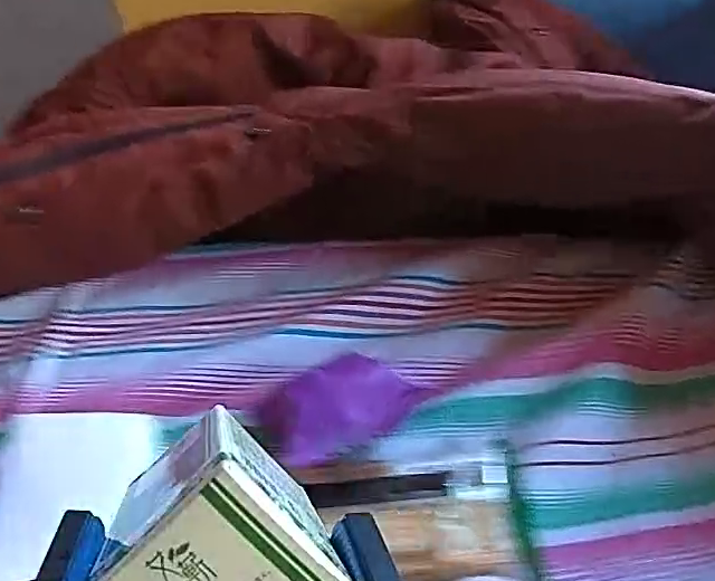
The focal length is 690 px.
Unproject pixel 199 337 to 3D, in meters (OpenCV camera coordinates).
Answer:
(-0.070, 0.021, 0.301)

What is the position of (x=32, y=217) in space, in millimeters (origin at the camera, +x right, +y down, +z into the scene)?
(-158, -39, 311)

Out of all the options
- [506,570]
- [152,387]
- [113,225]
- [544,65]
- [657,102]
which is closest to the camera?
[506,570]

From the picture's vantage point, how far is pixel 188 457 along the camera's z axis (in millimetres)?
104

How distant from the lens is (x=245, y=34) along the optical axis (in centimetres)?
42.6

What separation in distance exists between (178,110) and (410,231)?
0.142 m

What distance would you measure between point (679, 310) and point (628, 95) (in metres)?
0.094

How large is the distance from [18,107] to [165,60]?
55.9cm

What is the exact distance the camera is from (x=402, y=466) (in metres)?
0.224

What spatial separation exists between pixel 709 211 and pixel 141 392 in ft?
0.866

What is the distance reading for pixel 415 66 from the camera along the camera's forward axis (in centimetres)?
42.3

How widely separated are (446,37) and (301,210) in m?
0.409

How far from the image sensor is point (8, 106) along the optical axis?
2.766 feet

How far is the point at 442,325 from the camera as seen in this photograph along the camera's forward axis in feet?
0.963

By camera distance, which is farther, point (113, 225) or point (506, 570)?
point (113, 225)

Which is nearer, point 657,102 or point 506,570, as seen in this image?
point 506,570

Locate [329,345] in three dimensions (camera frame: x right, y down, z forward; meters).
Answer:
(-0.012, 0.023, 0.290)

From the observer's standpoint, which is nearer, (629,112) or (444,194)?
(629,112)

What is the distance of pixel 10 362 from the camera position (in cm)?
30.5

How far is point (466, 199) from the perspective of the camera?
12.69 inches

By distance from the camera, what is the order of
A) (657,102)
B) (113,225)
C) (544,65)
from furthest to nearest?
1. (544,65)
2. (113,225)
3. (657,102)

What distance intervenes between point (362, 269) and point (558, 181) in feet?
0.328

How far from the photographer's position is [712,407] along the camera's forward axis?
0.250 metres
